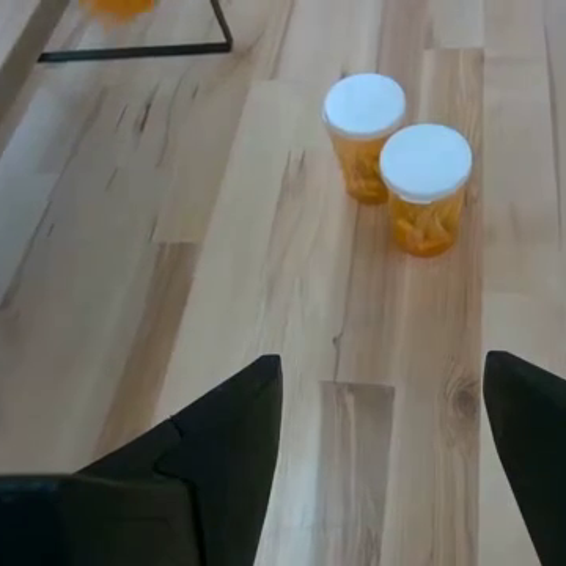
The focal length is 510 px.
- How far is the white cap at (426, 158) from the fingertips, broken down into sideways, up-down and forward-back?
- Right: 3.5 cm, up: 3.0 cm, forward: 16.4 cm.
